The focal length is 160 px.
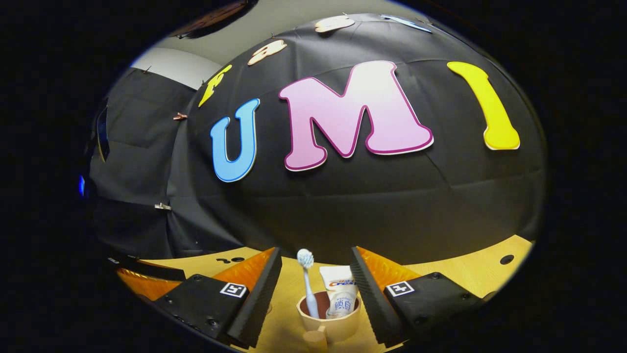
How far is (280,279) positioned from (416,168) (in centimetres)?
45.5

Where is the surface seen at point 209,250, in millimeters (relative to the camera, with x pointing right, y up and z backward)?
(-566, -426, -638)

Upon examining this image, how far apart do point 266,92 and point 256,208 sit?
446 millimetres

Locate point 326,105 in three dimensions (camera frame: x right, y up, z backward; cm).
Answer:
(3.0, 21.0, -34.8)

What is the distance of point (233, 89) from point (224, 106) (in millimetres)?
97

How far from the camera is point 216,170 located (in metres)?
0.56

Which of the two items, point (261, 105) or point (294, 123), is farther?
point (261, 105)

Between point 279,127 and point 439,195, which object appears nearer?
point 439,195

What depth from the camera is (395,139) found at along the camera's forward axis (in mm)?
289

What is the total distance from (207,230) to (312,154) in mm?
709

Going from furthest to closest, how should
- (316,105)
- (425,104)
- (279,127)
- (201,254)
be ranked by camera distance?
(201,254), (279,127), (316,105), (425,104)

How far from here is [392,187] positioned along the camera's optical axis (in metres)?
0.30

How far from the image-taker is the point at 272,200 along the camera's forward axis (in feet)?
1.51

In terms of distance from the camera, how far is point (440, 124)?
0.23 meters

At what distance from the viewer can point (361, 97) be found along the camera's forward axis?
1.015 ft

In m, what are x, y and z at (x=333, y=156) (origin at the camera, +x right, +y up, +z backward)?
(0.044, 0.064, -0.355)

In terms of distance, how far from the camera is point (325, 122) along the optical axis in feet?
1.16

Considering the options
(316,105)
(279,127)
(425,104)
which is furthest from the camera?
(279,127)

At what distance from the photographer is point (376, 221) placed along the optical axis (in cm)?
33.1

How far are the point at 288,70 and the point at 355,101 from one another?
28.7 centimetres

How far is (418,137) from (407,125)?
0.04 meters

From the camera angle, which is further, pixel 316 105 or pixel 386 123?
pixel 316 105

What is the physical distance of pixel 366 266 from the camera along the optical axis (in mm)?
104
